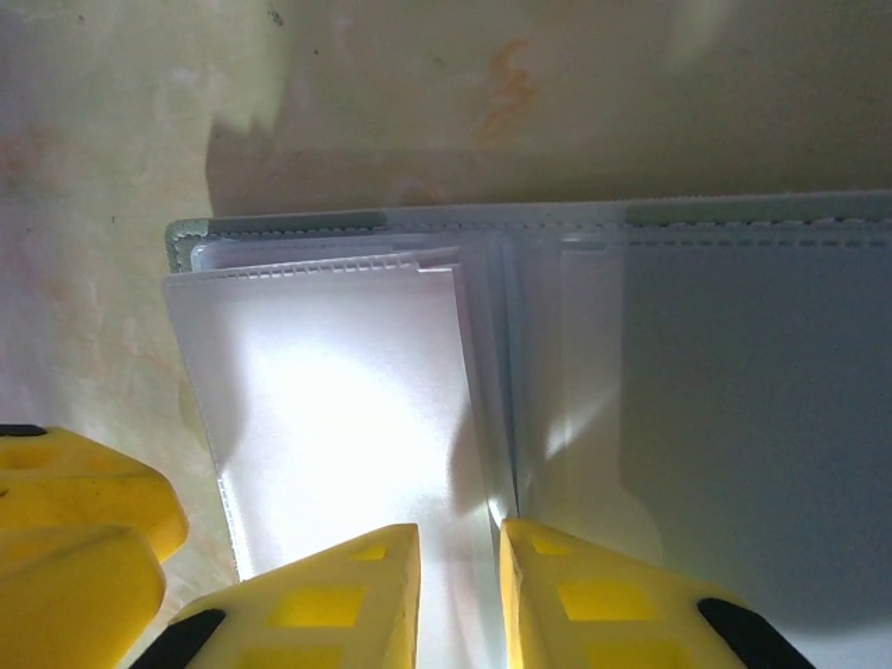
> sideways and vertical correction to aim the gripper at the sleeve pages near [335, 418] in cm?
Move 2.4 cm to the left and 1.4 cm up to align with the sleeve pages near [335, 418].
> How far to go forward till I'm level with the sleeve pages near [335, 418] in cm?
1.8 cm ahead.
